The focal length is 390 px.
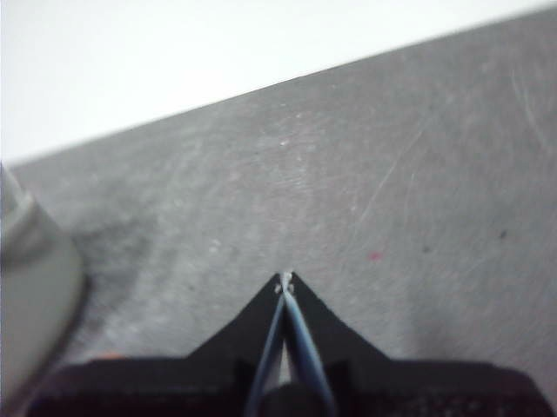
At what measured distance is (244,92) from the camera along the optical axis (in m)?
0.77

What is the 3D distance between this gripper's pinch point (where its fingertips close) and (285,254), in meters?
0.20

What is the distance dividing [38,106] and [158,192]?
0.49 m

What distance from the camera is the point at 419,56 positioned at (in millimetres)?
611

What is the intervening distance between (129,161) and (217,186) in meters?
0.26

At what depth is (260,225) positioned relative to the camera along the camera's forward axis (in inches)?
15.02

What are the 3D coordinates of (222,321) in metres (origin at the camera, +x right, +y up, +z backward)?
(-0.048, -0.087, -0.296)

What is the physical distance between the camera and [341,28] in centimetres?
68.9

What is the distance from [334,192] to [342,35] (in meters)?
0.43

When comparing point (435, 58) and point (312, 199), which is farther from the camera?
point (435, 58)

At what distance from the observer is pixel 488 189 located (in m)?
0.32

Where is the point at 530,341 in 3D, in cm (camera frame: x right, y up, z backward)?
(13.0, -7.2, -21.0)

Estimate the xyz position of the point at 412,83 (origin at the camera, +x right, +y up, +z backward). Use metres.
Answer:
(0.172, 0.168, -0.535)

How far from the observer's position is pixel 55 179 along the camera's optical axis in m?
0.70

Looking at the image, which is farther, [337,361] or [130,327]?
[130,327]

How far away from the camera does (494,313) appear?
23.0cm

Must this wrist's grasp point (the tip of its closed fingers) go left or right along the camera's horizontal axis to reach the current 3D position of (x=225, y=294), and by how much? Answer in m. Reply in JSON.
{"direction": "left", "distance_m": 0.048}

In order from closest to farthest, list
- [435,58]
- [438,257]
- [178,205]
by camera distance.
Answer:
[438,257], [178,205], [435,58]

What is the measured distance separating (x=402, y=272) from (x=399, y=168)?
138 millimetres

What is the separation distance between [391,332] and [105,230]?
1.228 feet

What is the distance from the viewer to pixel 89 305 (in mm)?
368

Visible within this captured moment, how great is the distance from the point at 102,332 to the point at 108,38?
0.60 m

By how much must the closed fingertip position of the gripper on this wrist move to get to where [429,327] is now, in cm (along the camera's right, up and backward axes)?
(8.6, -4.6, -10.2)

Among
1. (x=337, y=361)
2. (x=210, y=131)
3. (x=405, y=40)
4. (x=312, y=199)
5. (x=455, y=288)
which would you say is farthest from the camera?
(x=405, y=40)

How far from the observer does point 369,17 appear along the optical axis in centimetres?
67.6

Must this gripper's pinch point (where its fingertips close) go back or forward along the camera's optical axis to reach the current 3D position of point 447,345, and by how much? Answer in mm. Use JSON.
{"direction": "forward", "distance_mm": 90}

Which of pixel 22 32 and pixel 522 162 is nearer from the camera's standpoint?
pixel 522 162
